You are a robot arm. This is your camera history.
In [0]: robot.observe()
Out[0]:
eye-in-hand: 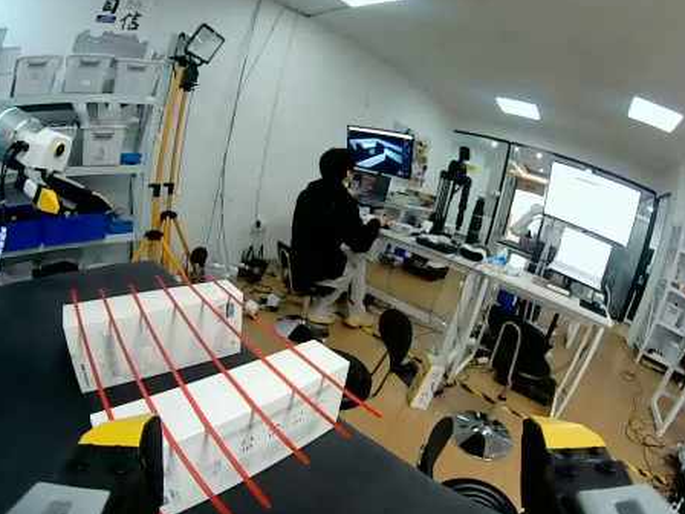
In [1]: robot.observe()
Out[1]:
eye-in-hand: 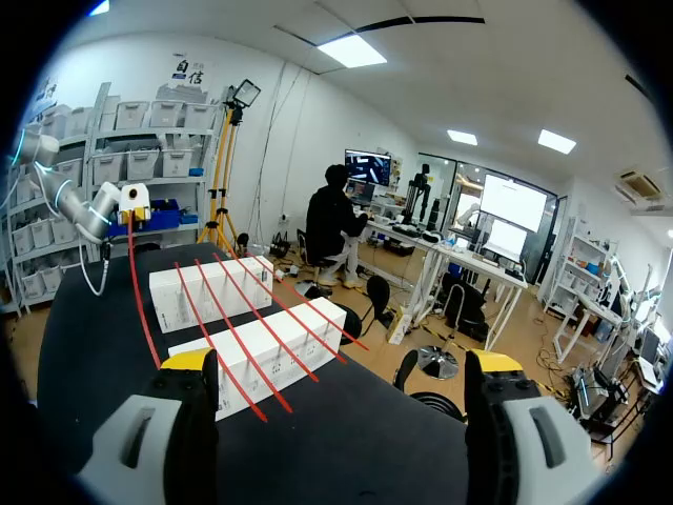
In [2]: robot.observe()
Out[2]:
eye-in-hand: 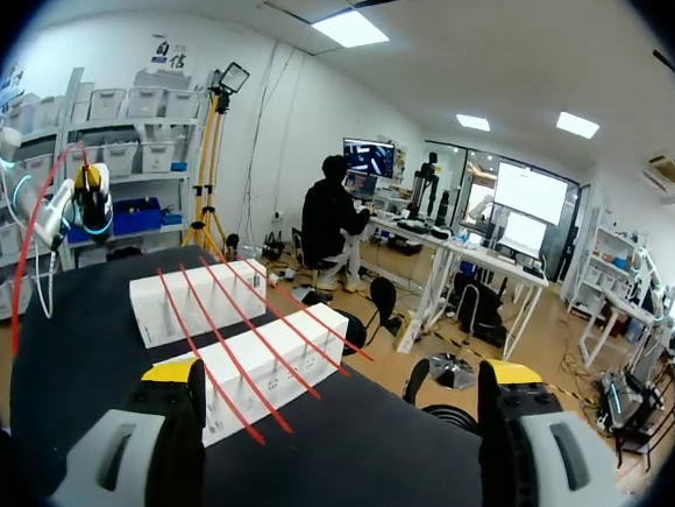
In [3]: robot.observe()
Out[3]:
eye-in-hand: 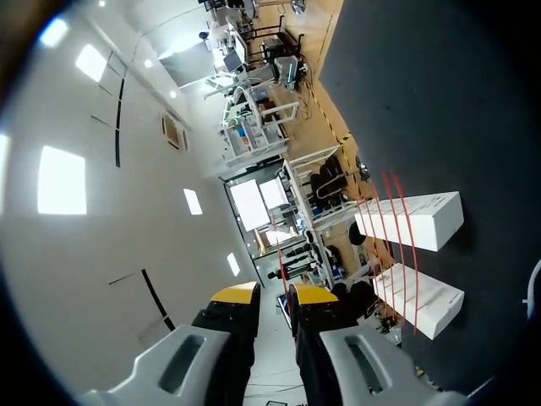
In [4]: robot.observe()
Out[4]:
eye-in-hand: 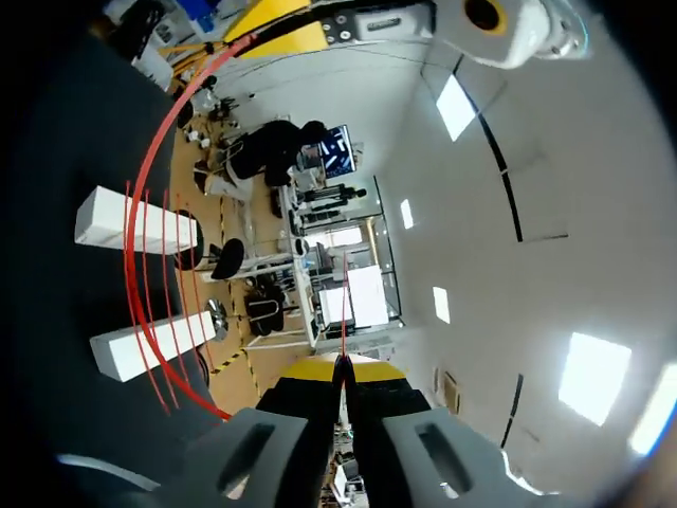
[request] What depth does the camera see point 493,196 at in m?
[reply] Around 1.73 m.
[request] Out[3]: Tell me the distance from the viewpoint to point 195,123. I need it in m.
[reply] Around 4.74 m.
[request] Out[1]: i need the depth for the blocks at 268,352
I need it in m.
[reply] Around 0.25 m.
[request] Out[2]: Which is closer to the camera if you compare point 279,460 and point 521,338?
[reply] Point 279,460.
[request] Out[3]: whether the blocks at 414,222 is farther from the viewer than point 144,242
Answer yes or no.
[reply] No.
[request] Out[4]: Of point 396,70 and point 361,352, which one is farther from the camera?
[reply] Point 361,352.
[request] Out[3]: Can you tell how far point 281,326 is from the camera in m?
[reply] Around 3.41 m.
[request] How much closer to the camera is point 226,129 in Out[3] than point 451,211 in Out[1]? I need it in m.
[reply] 0.97 m.
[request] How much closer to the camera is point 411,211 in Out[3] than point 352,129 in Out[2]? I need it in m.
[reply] 3.33 m.
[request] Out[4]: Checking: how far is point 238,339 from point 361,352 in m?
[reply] Around 3.04 m.
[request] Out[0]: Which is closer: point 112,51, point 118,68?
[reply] Point 118,68.
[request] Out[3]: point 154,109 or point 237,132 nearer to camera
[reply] Point 154,109.
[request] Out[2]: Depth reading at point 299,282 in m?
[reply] Around 2.32 m.
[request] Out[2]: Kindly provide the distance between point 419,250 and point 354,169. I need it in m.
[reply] Around 2.18 m.
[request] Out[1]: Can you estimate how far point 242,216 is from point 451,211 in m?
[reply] Around 5.19 m.
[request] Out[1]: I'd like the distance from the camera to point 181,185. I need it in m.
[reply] Around 1.76 m.
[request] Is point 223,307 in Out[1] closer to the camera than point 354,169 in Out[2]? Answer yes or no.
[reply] Yes.
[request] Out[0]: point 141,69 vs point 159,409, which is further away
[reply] Point 141,69.
